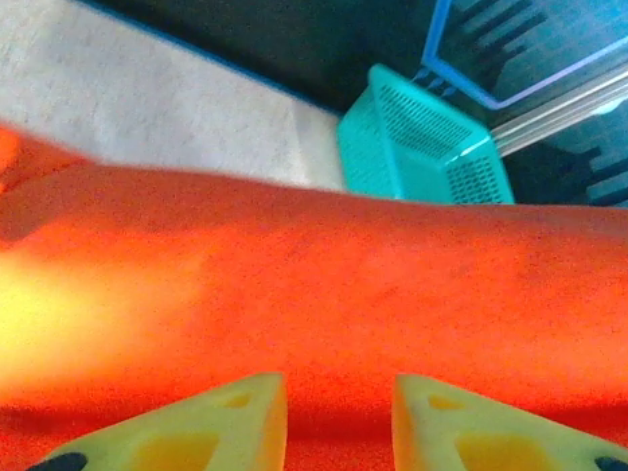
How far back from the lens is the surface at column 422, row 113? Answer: about 0.787 m
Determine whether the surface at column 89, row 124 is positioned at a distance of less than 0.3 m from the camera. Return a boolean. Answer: false
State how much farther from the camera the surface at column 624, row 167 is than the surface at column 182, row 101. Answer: about 0.218 m
